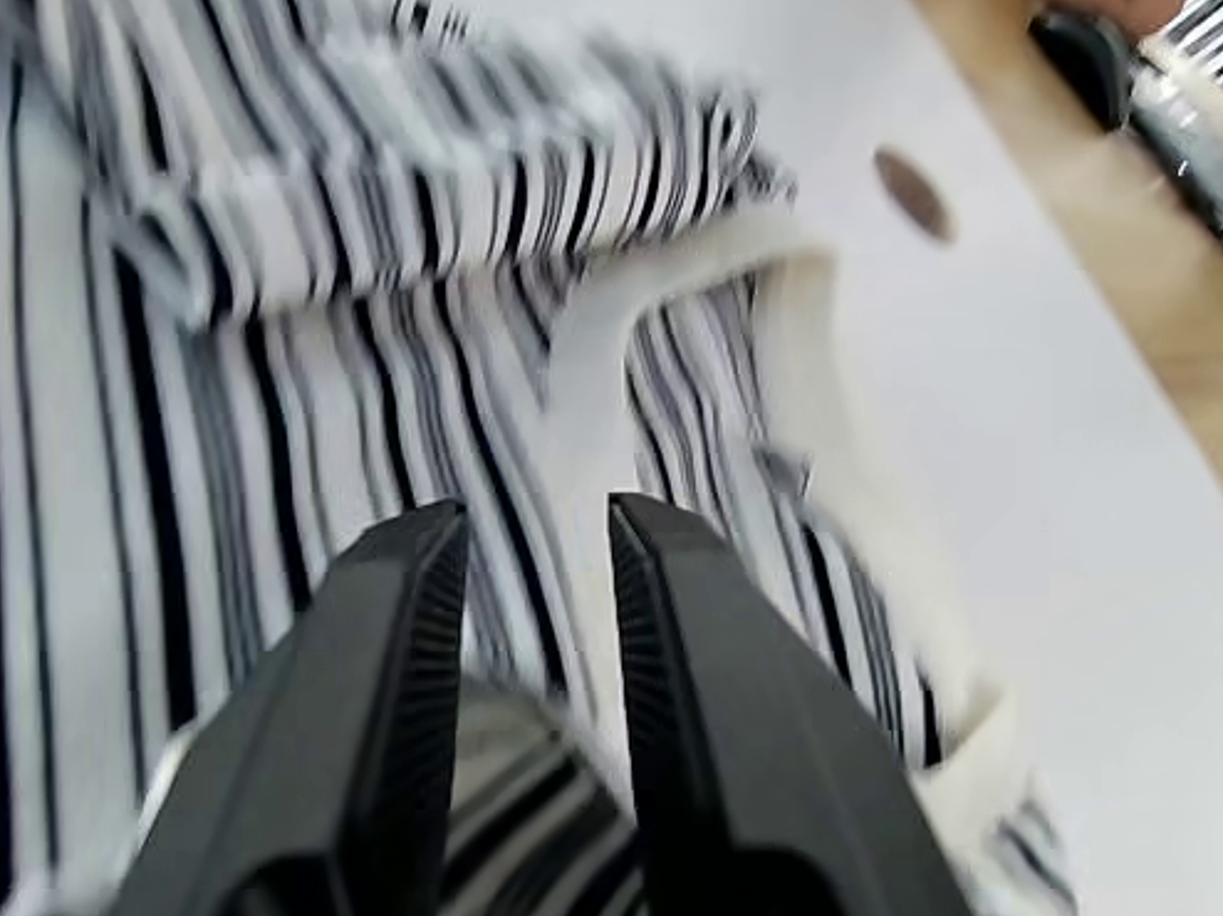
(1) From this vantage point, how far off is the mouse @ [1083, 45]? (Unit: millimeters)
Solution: around 500 mm
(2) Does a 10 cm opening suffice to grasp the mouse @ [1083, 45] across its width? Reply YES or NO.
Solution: YES
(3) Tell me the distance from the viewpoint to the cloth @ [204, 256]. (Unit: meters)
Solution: around 0.121 m
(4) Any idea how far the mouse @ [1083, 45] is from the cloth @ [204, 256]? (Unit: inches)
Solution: around 23.5 in
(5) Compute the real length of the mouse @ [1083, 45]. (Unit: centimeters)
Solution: around 8.0 cm
